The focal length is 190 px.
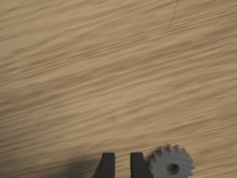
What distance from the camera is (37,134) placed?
0.127 m

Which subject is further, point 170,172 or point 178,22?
point 170,172

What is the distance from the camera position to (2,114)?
0.405 ft

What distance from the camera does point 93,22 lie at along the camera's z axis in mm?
106

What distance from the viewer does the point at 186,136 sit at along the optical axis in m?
0.125

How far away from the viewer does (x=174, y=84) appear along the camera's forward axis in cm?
11.5

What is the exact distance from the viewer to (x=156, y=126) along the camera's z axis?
124mm

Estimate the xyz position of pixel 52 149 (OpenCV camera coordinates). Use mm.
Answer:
(-45, 42, 130)

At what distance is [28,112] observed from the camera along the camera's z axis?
12.3 cm

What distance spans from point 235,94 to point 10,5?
14.0 centimetres

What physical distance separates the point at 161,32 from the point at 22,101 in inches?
3.68

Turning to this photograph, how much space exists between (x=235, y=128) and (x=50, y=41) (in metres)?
0.128

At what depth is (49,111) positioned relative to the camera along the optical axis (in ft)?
0.401

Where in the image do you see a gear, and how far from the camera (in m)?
(173, 172), 0.128 m

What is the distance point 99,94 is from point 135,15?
5.0 cm

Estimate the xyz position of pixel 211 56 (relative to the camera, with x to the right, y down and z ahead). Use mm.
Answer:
(54, -19, 110)
